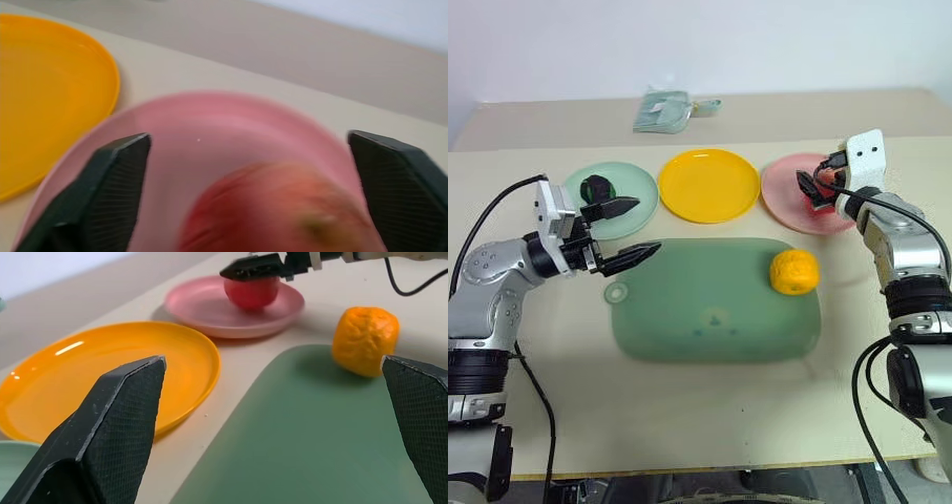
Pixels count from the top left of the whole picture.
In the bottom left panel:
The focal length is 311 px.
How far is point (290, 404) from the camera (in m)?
0.28
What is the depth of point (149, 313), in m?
0.45
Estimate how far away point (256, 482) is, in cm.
20.8
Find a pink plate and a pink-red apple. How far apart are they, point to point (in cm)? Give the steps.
Pink plate: at (201, 310), depth ≈ 43.6 cm
Pink-red apple: at (252, 292), depth ≈ 40.2 cm
Offset across the image ≈ 7.4 cm
Depth offset = 43.6 - 40.2 = 3.4 cm
Total distance = sqrt(offset across the image^2 + depth offset^2) = sqrt(7.4^2 + 3.4^2) = 8.1 cm
